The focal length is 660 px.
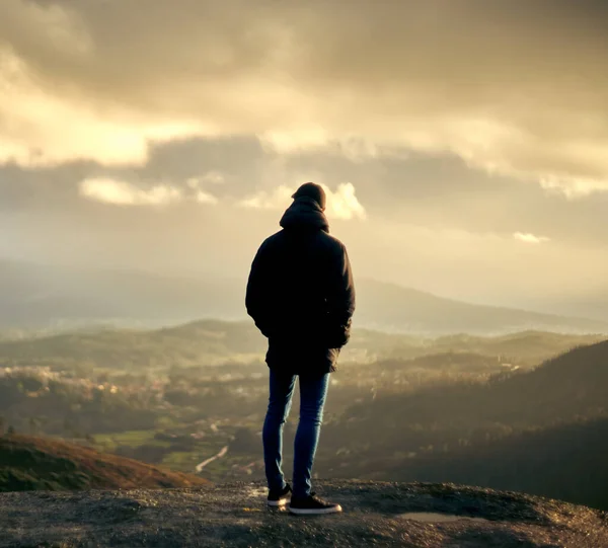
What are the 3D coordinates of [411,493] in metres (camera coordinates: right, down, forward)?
(1.94, 3.96, 11.93)

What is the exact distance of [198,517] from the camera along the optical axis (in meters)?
9.47

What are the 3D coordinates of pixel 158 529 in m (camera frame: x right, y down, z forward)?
(-1.92, 3.37, 8.76)

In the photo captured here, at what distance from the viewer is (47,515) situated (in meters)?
10.0

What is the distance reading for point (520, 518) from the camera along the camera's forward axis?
10664mm

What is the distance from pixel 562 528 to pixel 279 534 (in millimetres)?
4550

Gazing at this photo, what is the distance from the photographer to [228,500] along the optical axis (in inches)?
431

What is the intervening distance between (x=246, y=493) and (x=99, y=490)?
2.58m

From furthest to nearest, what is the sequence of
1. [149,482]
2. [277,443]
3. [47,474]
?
[149,482], [47,474], [277,443]

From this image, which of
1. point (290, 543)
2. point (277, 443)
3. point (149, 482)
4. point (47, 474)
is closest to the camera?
point (290, 543)

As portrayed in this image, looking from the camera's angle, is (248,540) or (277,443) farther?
(277,443)

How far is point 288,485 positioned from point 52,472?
2848 centimetres

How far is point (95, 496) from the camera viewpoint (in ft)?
36.4

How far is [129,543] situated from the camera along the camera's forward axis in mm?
8234

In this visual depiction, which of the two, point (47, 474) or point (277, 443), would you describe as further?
point (47, 474)

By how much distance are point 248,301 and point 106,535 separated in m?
3.66

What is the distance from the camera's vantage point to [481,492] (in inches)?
481

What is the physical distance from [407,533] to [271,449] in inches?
90.1

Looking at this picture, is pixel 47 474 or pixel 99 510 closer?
pixel 99 510

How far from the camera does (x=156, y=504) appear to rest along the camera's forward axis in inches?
404

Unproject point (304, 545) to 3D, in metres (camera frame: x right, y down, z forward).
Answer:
(0.01, 3.39, 8.27)

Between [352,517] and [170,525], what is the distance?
8.48 ft

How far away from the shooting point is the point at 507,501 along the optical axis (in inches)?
460
